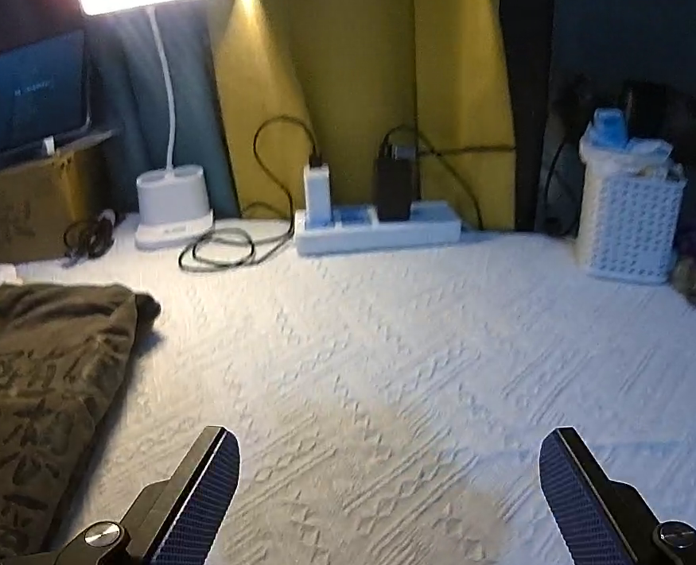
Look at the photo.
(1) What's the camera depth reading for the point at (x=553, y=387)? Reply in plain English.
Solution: Roughly 33.0 cm.
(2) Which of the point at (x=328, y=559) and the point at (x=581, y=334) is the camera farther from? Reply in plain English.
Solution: The point at (x=581, y=334) lies farther out.
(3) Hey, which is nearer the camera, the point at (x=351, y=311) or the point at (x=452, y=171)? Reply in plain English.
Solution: I'd say the point at (x=351, y=311).
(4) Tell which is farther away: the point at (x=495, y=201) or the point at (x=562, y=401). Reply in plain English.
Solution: Looks like the point at (x=495, y=201).
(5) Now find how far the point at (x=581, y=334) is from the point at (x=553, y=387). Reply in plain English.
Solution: They're about 7.6 cm apart.
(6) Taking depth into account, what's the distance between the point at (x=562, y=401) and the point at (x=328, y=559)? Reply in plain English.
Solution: They're about 19.5 cm apart.
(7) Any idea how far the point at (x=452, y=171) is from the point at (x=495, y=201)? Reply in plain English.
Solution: Estimated: 6.2 cm.
